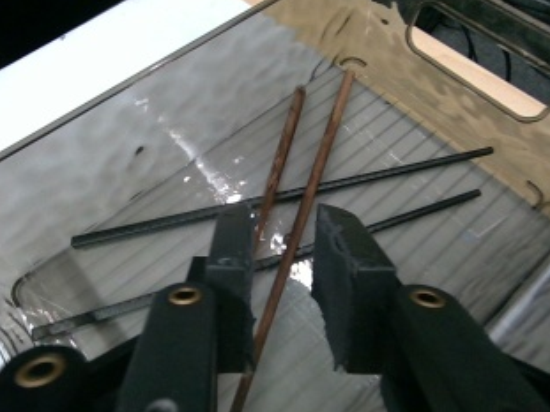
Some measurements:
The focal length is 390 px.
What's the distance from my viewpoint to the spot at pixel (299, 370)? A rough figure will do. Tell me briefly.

That's 0.18 m.

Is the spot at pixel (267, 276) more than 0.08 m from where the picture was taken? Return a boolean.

True

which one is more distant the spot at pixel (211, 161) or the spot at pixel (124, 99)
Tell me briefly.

The spot at pixel (211, 161) is deeper.

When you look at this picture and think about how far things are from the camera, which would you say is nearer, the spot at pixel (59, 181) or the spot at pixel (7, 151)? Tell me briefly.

The nearer one is the spot at pixel (7, 151).

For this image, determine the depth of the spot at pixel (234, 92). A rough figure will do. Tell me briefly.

0.21 m or so.

